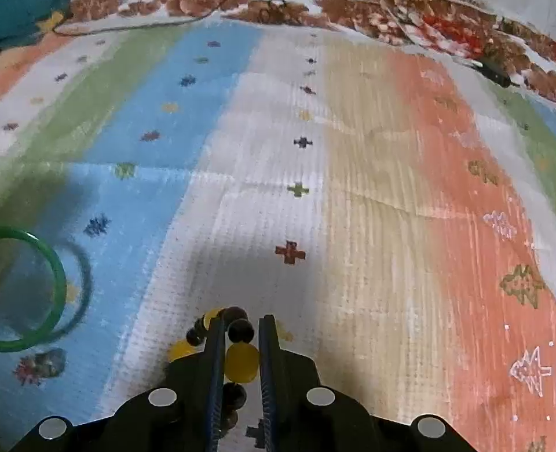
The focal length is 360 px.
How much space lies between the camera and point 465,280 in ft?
0.768

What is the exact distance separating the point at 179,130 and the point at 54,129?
14.3cm

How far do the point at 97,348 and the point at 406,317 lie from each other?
0.190 metres

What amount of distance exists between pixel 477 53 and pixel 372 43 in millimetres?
248

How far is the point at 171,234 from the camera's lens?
9.35 inches

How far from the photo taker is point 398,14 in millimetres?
617

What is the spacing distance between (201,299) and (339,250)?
97mm

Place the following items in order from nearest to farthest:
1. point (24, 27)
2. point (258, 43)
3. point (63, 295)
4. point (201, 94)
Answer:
point (63, 295) < point (201, 94) < point (258, 43) < point (24, 27)

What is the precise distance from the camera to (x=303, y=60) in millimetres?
451

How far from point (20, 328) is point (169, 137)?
0.688 ft

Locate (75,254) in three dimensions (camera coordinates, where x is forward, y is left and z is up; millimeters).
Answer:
(220, 142, -19)

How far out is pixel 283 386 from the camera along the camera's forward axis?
0.081m

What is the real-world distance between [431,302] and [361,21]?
0.584 metres

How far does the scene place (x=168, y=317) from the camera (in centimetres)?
19.8

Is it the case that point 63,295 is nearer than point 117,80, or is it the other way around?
point 63,295

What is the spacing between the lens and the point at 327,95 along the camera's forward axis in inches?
15.23

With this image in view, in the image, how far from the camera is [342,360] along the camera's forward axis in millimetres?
190

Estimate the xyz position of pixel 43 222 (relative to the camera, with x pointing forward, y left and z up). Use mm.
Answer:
(235, 182, 5)

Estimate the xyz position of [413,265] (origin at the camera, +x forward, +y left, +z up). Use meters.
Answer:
(0.237, -0.095, -0.026)

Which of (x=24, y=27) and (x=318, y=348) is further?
(x=24, y=27)

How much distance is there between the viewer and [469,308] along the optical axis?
0.220 m

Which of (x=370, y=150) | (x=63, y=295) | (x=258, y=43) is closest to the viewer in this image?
(x=63, y=295)
